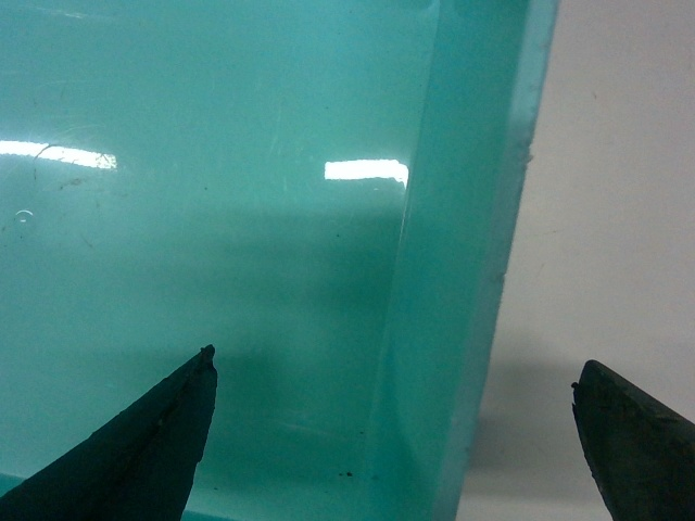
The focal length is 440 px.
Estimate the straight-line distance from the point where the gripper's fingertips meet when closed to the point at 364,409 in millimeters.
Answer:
65

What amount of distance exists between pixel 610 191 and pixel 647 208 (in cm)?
1.3

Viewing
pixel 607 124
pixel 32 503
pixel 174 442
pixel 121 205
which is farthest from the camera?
pixel 121 205

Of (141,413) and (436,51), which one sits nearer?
(141,413)

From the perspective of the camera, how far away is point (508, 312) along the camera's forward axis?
14.9 centimetres

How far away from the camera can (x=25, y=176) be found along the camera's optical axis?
6.52 inches

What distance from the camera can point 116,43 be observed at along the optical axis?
0.159 m

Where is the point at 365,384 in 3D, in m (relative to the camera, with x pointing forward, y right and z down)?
(0.160, 0.004, 0.042)

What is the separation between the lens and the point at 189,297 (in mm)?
164

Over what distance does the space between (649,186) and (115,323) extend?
19.6 centimetres

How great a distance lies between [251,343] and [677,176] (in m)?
0.157

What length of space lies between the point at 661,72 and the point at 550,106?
3.6cm

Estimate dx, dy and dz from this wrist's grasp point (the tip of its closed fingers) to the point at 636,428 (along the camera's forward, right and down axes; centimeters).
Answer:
(-2.1, 4.3, 0.7)

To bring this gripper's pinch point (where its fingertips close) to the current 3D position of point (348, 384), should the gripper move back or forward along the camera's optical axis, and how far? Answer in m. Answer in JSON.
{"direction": "forward", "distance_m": 0.057}

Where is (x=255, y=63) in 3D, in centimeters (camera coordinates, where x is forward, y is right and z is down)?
(15.5, -3.6, -7.4)

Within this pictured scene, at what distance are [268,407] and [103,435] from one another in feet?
0.297

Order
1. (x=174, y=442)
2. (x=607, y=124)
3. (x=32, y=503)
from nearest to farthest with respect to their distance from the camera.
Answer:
(x=32, y=503) → (x=174, y=442) → (x=607, y=124)

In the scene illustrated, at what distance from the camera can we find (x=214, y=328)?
16.4 cm

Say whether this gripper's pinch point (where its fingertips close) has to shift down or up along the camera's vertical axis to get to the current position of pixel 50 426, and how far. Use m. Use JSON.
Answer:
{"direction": "down", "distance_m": 0.039}

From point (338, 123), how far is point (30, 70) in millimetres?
119

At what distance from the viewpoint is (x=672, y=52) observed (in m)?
0.139

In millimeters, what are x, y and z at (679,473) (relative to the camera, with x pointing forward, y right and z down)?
(72, 54, 34)

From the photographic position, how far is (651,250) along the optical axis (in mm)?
144

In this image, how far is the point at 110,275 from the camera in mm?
164

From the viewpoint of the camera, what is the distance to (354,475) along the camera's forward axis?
6.17 inches

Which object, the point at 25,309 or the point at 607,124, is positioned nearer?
the point at 607,124

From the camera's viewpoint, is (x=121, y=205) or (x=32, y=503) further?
(x=121, y=205)
